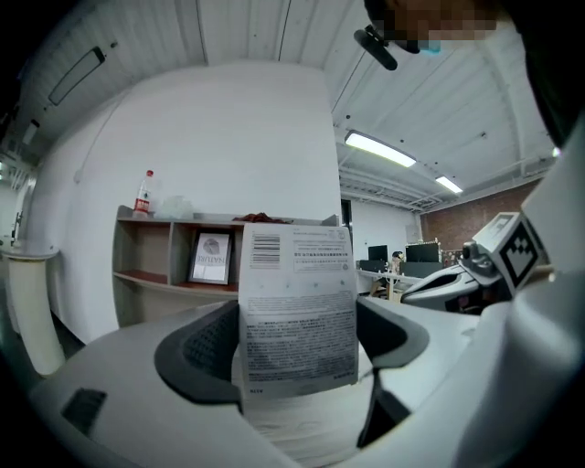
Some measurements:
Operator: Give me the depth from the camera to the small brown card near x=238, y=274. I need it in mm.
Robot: I can't find the small brown card in this picture.
